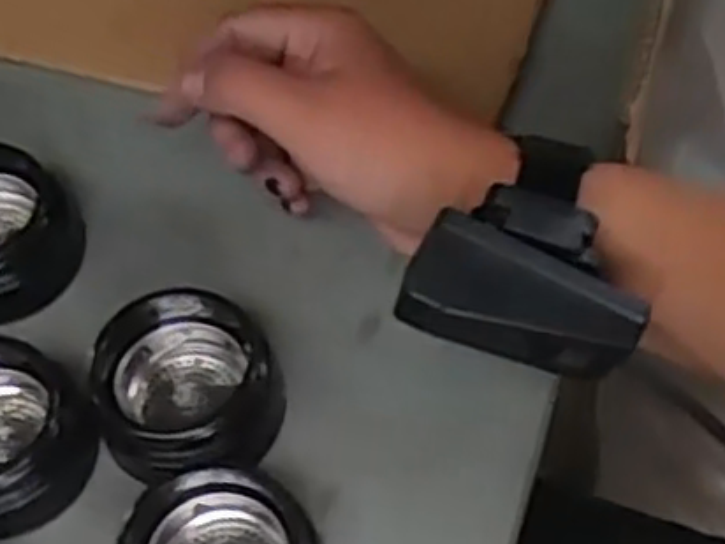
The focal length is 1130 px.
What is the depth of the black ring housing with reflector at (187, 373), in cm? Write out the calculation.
Opposite edges: (91, 387), (284, 387)
Actual size: about 6.6 cm
Apparent size = 284 - 91 = 193 px
Distance = focal length * actual size / apparent size = 1130 * 6.6 / 193 = 38.6 cm
